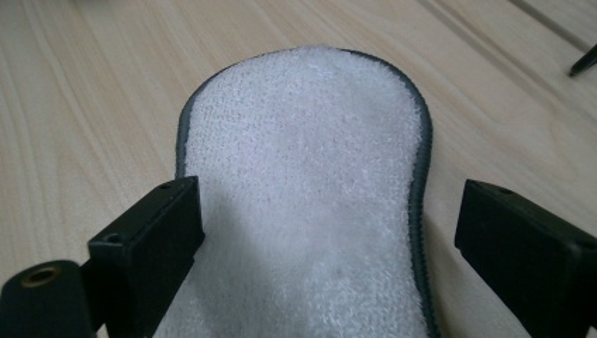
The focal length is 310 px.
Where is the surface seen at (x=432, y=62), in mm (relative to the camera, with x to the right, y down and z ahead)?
(62, -49, 139)

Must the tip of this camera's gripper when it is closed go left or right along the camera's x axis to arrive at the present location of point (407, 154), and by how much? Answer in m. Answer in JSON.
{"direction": "right", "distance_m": 0.031}

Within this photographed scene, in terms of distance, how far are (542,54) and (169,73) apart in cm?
17.3

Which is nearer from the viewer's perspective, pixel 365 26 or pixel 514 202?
pixel 514 202

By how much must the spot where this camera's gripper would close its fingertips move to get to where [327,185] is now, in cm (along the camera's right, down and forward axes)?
(0.1, -0.1, -1.0)

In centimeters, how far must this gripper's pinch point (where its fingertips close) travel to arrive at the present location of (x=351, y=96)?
4.0

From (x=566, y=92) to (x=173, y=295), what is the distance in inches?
6.49

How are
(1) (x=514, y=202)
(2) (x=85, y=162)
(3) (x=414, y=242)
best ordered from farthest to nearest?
(2) (x=85, y=162) > (3) (x=414, y=242) > (1) (x=514, y=202)

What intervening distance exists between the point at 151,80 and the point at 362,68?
10.1 cm

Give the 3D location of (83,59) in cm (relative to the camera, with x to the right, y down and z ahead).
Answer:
(-11.2, -5.7, 15.9)

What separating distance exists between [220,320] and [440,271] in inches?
2.89

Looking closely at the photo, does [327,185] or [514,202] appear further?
[327,185]

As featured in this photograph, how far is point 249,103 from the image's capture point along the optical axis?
11.3 cm

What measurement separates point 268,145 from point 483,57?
11.0cm

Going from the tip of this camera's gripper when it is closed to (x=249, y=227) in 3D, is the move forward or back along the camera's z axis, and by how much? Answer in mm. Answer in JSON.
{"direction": "back", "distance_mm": 20}

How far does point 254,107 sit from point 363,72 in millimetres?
51

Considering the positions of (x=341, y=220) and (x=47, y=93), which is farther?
(x=47, y=93)

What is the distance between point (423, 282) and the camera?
0.313ft

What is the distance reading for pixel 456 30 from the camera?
146 millimetres

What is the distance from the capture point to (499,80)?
133 mm

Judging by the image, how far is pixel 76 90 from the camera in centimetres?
15.1

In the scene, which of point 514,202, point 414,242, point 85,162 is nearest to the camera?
point 514,202

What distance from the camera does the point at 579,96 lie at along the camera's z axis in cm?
12.6

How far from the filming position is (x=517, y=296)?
0.07 meters

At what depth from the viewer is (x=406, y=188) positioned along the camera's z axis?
4.21 inches

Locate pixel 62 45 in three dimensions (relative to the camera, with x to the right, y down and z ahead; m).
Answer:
(-0.128, -0.067, 0.165)

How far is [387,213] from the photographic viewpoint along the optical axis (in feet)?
0.34
